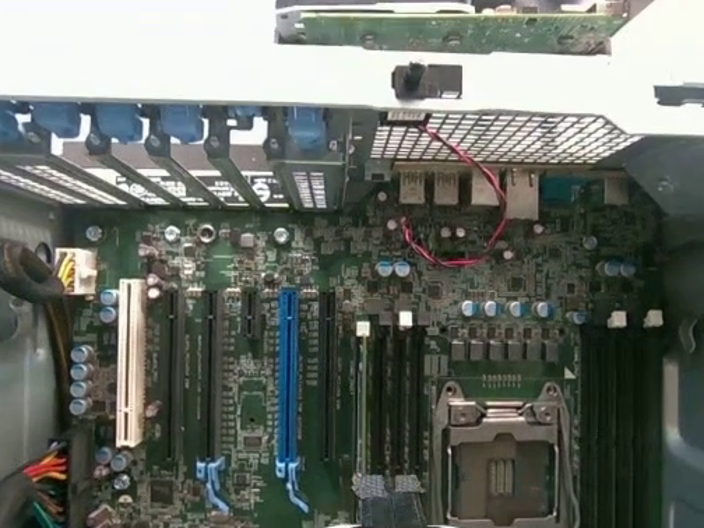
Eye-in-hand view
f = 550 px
Estimate depth: the surface at [618, 214].
Options: 0.308 meters | 0.523 meters
0.308 meters

Between the surface at [63, 451] and the surface at [316, 393], how far is it?
Options: 0.128 meters | 0.047 meters | 0.078 meters
0.128 meters

From the camera, how far is the surface at [206, 13]?
Options: 0.162 meters | 0.322 meters | 0.082 meters
0.322 meters

what depth is the surface at [342, 444] at
Options: 0.294 meters | 0.530 meters
0.294 meters

Distance from camera to the surface at [63, 451]: does it exceed 0.21 meters?
Options: Yes | No
Yes

